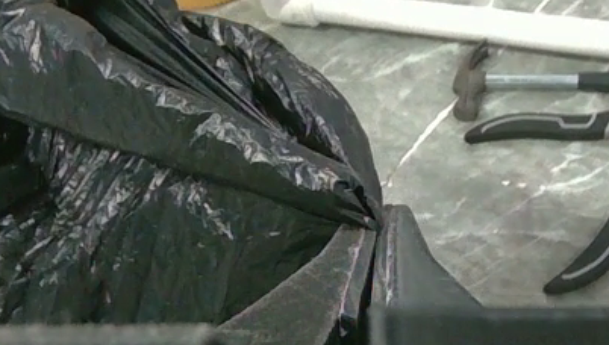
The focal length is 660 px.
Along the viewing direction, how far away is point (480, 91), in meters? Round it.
That's 0.45 meters.

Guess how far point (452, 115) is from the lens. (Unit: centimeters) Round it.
Estimated at 46 centimeters.

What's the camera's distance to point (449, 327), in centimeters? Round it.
Somewhere near 3 centimeters.

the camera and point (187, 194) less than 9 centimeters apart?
no

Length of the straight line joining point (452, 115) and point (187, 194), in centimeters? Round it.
It's about 31 centimeters.

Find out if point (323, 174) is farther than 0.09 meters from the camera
yes

